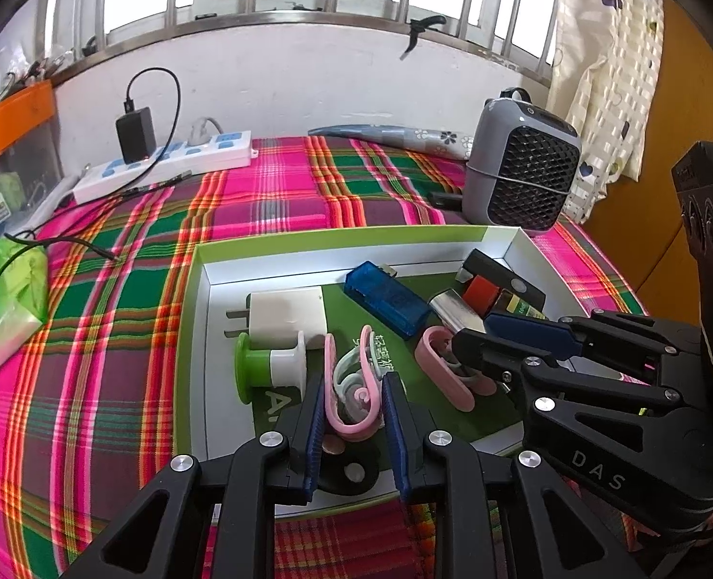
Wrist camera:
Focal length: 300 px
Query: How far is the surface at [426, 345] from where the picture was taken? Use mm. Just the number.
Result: 145
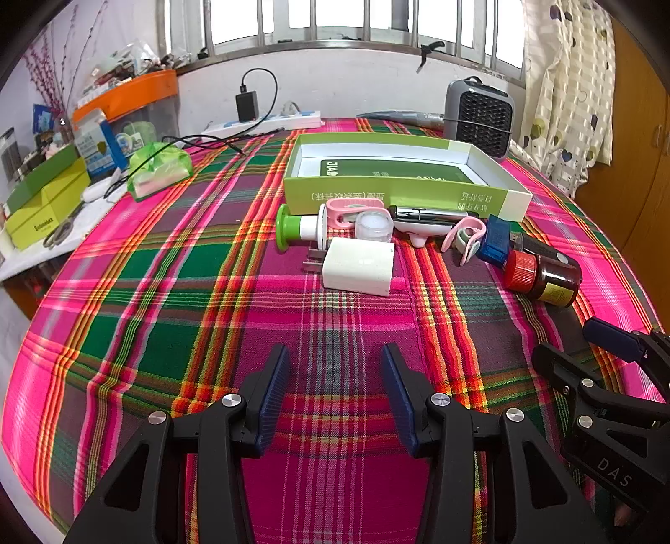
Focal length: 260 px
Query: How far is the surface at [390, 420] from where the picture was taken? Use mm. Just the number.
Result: 103
